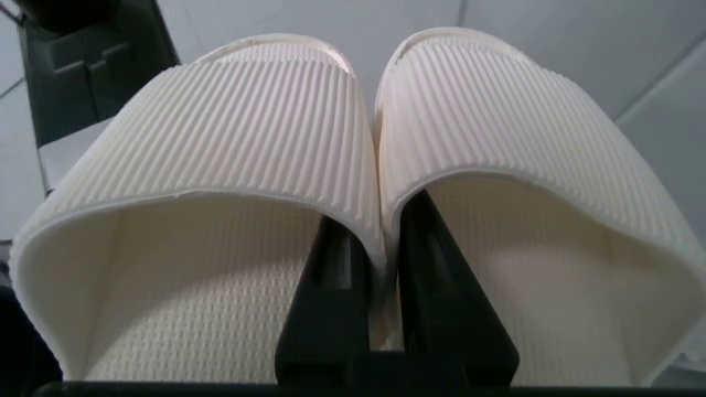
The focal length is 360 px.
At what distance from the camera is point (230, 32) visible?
2.617ft

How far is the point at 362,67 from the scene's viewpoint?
69.8 cm

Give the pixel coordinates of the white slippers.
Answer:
[353,165]
